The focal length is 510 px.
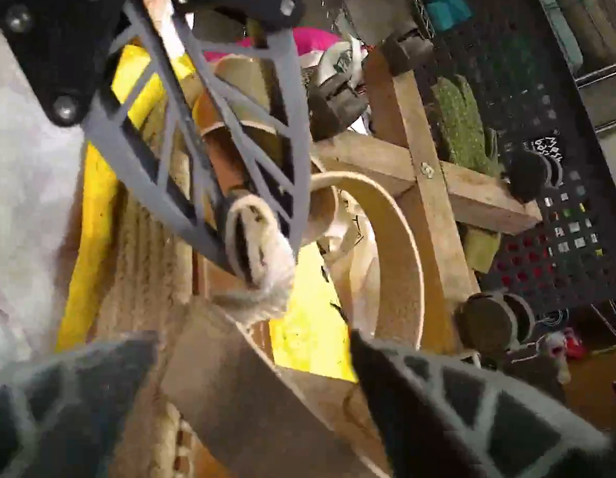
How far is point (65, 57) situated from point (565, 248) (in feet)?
2.581

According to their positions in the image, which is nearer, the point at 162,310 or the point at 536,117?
the point at 162,310

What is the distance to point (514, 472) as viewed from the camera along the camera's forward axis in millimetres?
72

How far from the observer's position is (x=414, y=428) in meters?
0.093

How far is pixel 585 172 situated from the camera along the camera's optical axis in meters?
0.722

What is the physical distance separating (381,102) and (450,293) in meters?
0.212

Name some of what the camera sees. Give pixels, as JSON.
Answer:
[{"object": "wide tan-gold band", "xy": [278, 419]}]

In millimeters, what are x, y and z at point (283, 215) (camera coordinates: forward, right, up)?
(142, -6, 7)

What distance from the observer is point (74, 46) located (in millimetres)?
103

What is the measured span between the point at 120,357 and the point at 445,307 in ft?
1.094

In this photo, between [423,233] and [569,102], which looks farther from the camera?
[569,102]

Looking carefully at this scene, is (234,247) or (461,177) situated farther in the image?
(461,177)

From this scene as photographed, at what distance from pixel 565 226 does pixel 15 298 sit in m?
0.751

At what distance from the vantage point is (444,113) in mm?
573

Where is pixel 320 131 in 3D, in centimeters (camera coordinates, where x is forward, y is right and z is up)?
(38.7, 1.1, 8.2)

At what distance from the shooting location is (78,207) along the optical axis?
20.8cm

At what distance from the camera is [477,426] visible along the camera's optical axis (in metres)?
0.081

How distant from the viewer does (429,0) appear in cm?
213.5
